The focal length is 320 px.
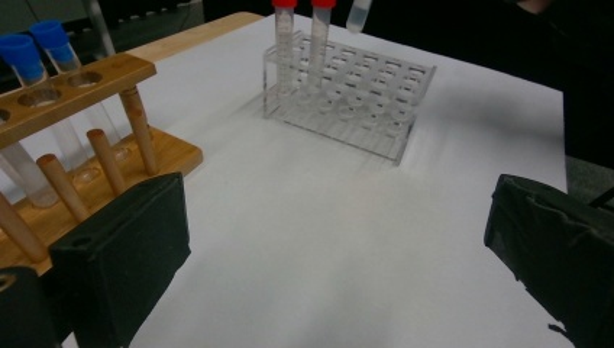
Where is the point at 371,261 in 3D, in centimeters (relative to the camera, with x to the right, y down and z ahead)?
(4.7, 6.3, 22.8)

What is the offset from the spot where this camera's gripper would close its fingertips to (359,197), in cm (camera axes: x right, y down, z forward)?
(3.6, 1.3, 15.9)

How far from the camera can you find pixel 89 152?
0.941 feet

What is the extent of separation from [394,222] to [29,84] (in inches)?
10.29

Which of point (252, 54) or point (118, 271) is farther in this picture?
point (252, 54)

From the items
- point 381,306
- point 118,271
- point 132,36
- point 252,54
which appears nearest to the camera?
point 118,271

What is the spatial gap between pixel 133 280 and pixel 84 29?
236.7 centimetres

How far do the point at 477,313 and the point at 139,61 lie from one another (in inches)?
11.90

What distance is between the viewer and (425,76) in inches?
11.74

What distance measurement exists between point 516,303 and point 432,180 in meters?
0.120

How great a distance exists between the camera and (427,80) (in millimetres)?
291

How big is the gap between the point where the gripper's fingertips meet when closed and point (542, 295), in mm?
64

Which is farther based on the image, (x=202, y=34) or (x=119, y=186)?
(x=202, y=34)

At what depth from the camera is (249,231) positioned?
0.239m

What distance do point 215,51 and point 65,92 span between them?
0.957 feet

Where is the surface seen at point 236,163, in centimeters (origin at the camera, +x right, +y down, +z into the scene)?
(-6.5, -1.1, 29.3)

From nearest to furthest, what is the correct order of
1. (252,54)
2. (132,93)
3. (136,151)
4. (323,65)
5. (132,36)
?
(132,93)
(136,151)
(323,65)
(252,54)
(132,36)

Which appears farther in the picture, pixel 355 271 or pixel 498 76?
pixel 498 76

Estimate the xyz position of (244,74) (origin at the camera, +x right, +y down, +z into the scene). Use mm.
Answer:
(-84, -133, 419)

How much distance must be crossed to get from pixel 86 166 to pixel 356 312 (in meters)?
0.231

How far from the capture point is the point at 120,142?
266 mm

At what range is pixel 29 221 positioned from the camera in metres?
0.211

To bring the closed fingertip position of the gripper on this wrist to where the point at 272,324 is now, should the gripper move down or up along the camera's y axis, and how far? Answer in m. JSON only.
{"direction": "down", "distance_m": 0.084}

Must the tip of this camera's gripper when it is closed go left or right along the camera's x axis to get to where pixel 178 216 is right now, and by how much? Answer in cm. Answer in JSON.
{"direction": "left", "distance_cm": 4.2}

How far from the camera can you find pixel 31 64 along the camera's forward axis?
175 millimetres

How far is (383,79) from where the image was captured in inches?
11.49

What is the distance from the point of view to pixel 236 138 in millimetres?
319
